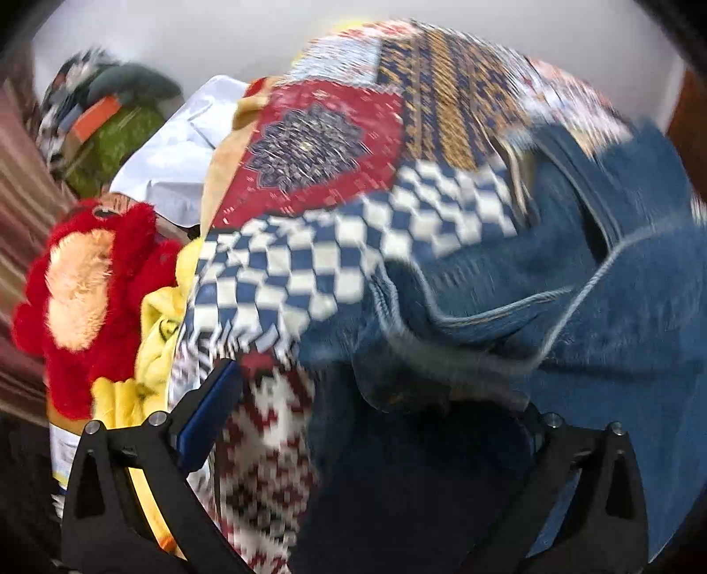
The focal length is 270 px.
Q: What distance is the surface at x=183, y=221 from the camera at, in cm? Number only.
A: 35.0
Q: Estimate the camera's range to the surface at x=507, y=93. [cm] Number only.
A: 24.3
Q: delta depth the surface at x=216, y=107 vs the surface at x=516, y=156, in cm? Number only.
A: 29.5
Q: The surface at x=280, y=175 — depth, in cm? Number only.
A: 23.1
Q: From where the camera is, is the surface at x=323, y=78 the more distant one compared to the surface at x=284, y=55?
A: no
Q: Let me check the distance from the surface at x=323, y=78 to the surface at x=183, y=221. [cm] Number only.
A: 28.6
